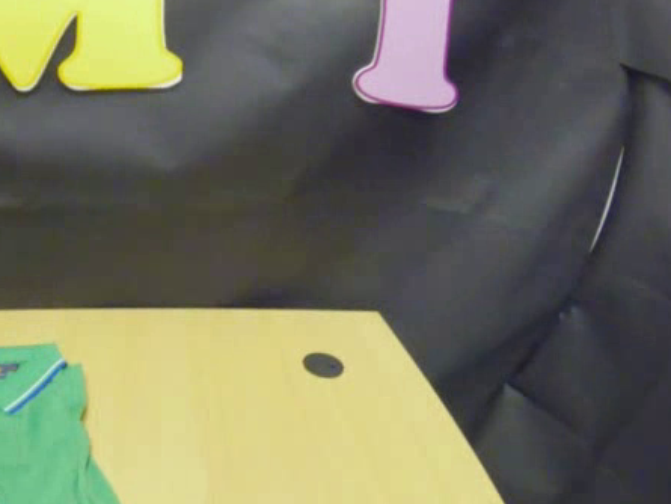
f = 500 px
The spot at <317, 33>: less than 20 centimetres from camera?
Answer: no
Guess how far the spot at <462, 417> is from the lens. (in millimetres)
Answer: ~938 millimetres
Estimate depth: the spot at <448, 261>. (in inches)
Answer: ~30.7 inches
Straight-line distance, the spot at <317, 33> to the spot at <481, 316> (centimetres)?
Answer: ~57.6 centimetres
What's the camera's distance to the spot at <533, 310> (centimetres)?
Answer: ~85.0 centimetres
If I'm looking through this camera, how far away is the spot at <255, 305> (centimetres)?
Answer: ~72.7 centimetres
